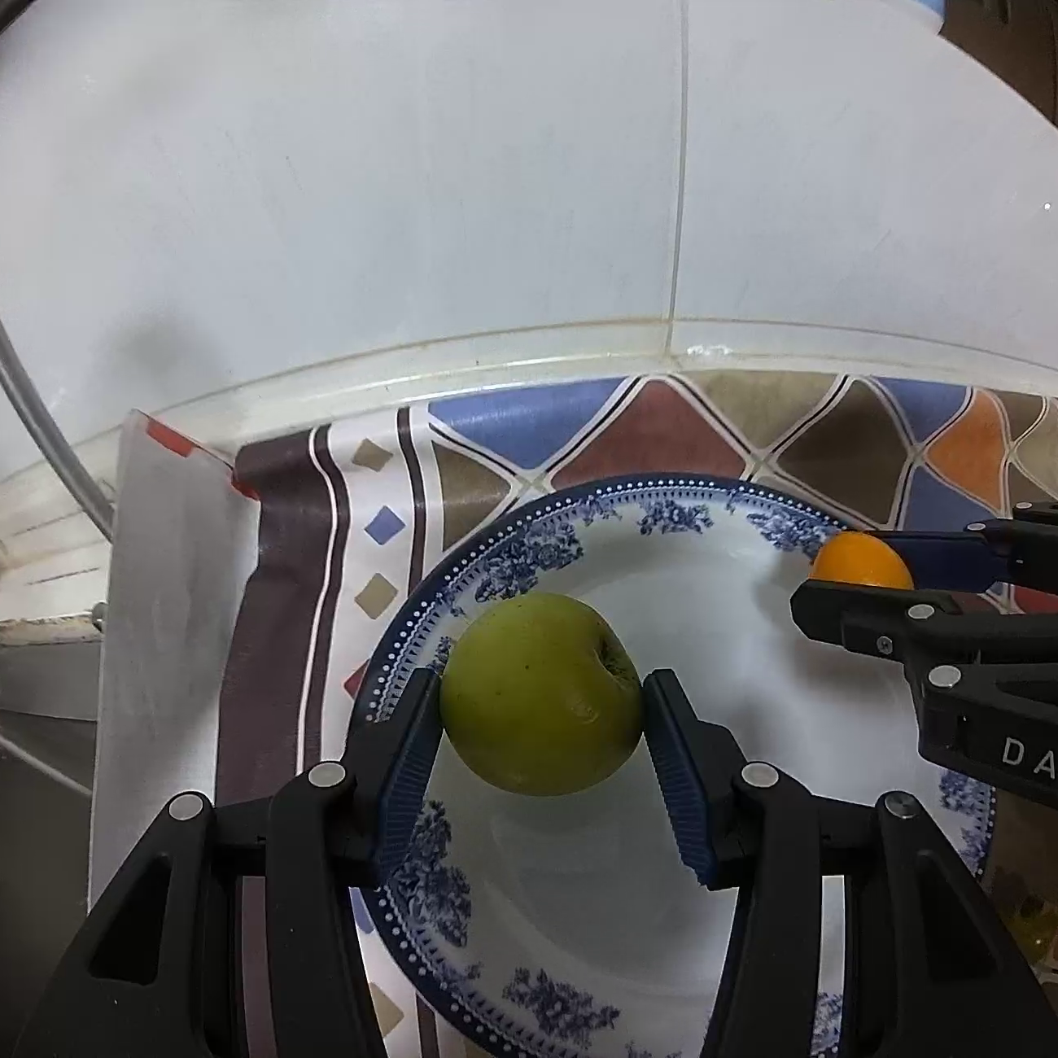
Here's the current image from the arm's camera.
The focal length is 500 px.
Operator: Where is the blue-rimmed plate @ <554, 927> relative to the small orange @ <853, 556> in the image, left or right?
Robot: left
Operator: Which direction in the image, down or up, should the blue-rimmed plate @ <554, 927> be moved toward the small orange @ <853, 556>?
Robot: up
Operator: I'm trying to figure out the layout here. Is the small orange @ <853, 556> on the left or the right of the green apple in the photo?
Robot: right
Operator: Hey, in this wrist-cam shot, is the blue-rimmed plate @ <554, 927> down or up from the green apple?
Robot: down
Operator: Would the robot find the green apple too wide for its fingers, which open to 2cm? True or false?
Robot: true
